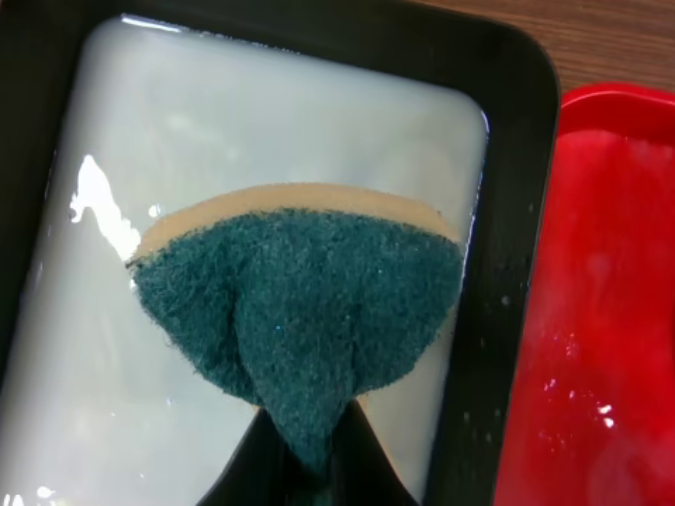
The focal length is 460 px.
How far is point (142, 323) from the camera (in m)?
0.18
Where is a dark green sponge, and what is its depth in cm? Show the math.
Pixel: (298, 297)
Edges: (215, 382), (361, 215)
Size in pixels = √((361 - 215)² + (382 - 215)²) = 222 px
Real size ≈ 3.9 cm
Distance from the camera = focal length × real size / size in pixels = 460 × 3.9 / 222 = 8.1 cm
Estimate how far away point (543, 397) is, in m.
0.19
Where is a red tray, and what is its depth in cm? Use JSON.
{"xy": [657, 162], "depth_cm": 19.7}
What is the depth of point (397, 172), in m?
0.19
